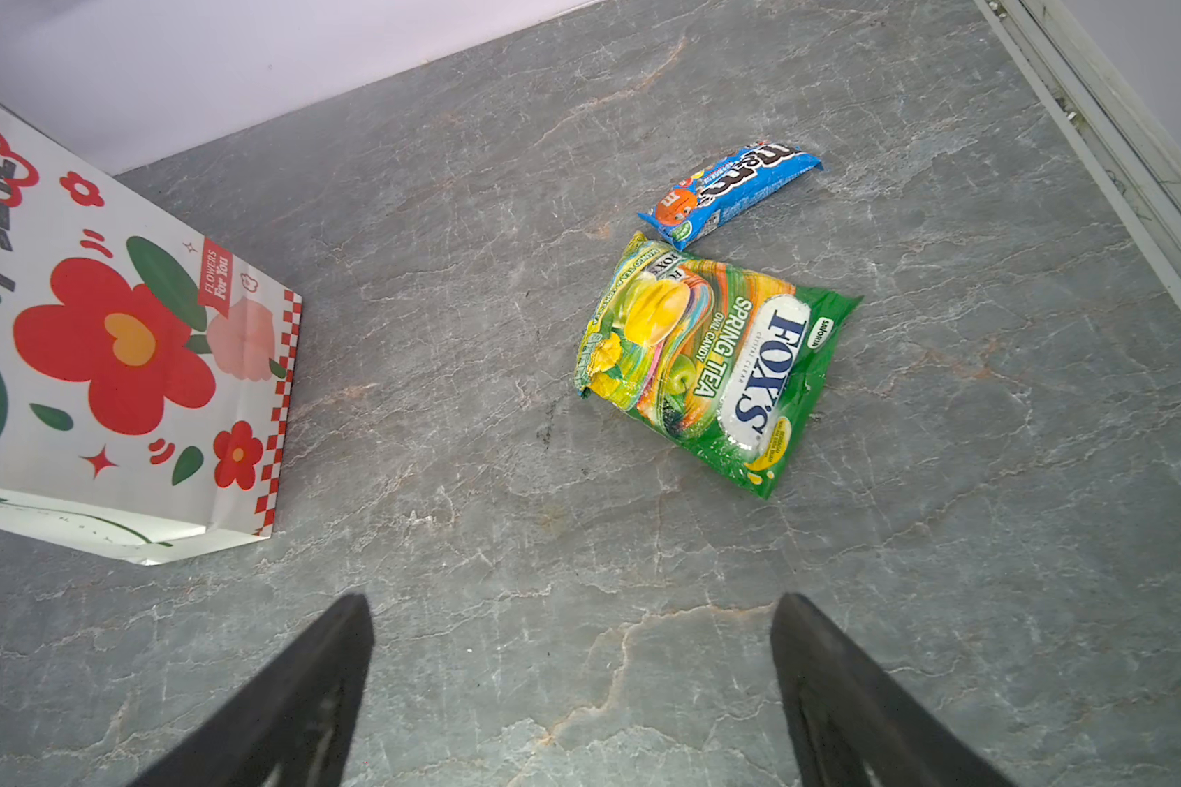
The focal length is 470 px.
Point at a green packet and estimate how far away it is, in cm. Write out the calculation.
Location: (709, 343)
Opposite edges: (602, 297), (816, 400)
Span in the image = √((816 - 602)² + (400 - 297)²) = 237 px
Real span ≈ 14.1 cm
Distance from the camera = focal length · real span / span in the image = 470 · 14.1 / 237 = 28.0 cm
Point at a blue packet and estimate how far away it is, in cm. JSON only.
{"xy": [742, 180], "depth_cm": 32.1}
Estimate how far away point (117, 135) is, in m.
0.700
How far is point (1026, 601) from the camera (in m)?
0.218
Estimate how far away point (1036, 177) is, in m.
0.297
